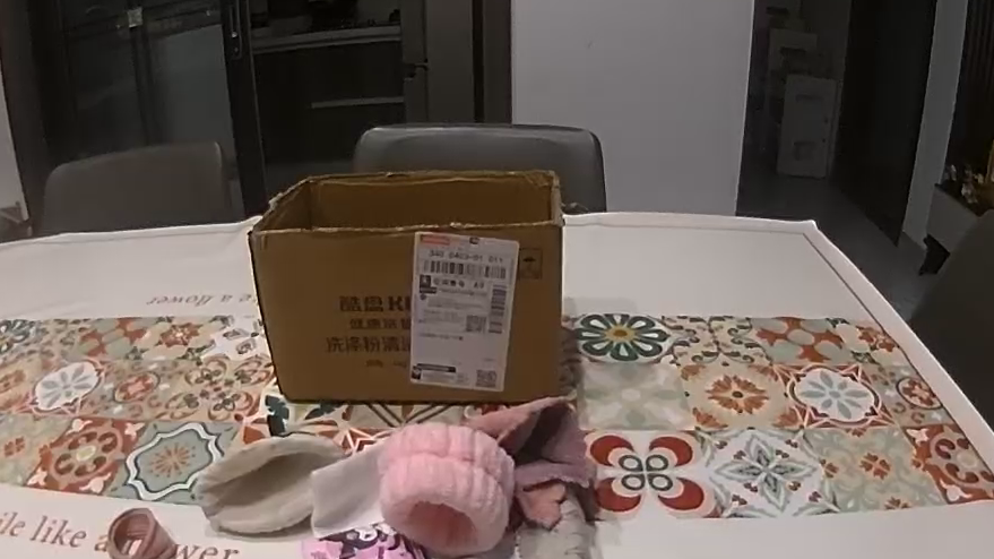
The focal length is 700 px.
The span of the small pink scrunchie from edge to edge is 2.8in.
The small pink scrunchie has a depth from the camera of 14.2in.
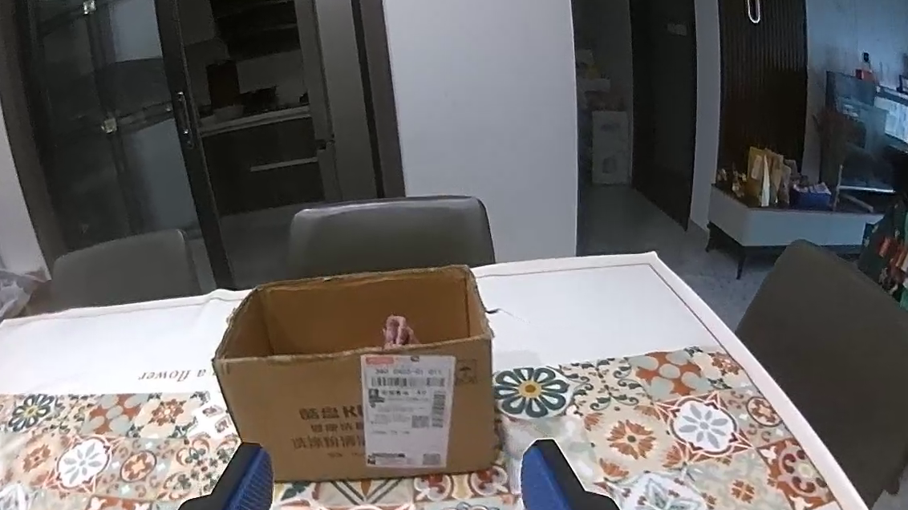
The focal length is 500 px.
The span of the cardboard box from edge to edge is 8.8in.
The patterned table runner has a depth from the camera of 17.5in.
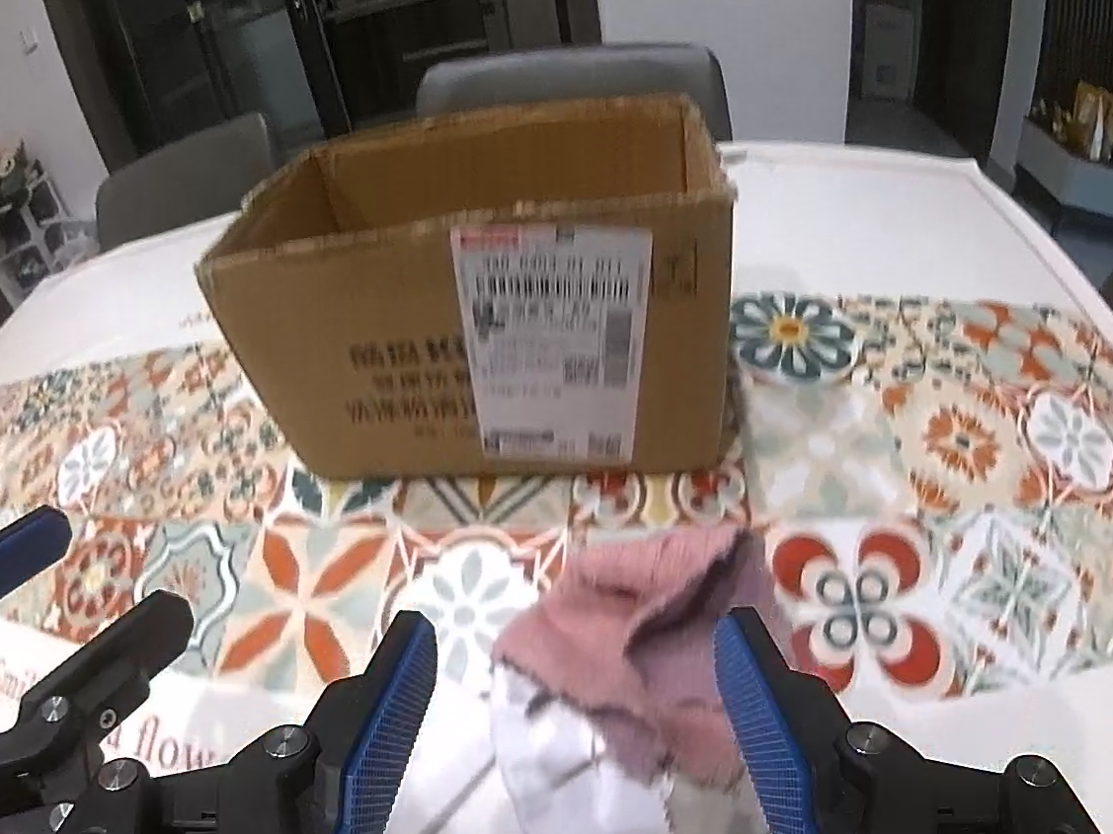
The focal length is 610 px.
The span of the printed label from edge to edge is 2.8in.
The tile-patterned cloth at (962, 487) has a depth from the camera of 11.0in.
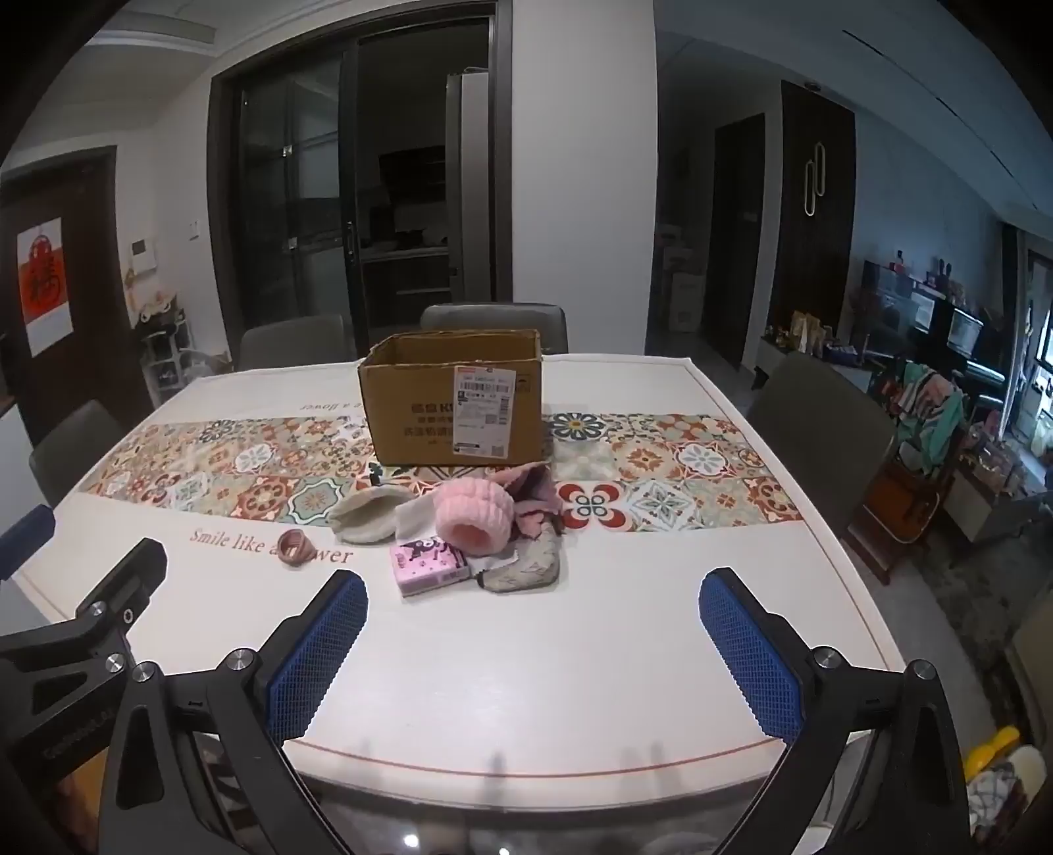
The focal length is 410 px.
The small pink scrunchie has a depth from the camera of 14.1in.
